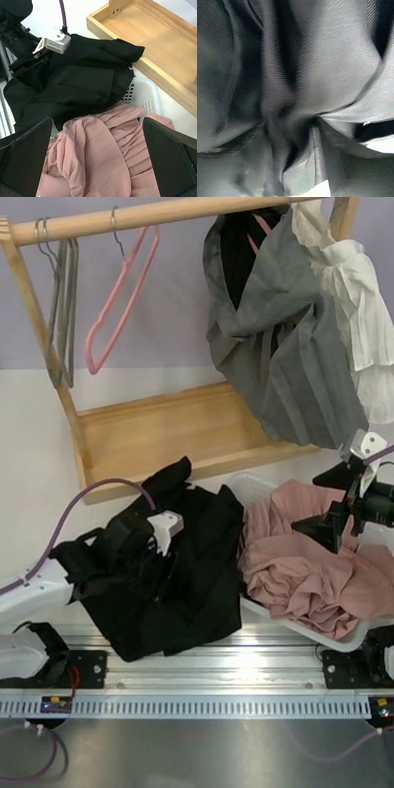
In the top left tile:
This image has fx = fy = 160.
Input: How far back from the lens is the white basket at column 145, row 93? Report lengths in metres. Roughly is fine. Reply in plain English.
Output: It's about 0.39 metres away.
Input: Find the depth of the spot at column 188, row 27. Report lengths in metres. Roughly is fine. Reply in plain English.
Output: 0.54 metres or so.
Input: How far away does the spot at column 180, row 100 sit from the point where this was shot? Report lengths in metres. Roughly is fine. Reply in plain English.
Output: The camera is 0.45 metres from the spot at column 180, row 100.
Input: What's the depth to the spot at column 24, row 8? Report lengths in metres. Roughly is fine. Reply in plain English.
Output: About 0.27 metres from the camera.
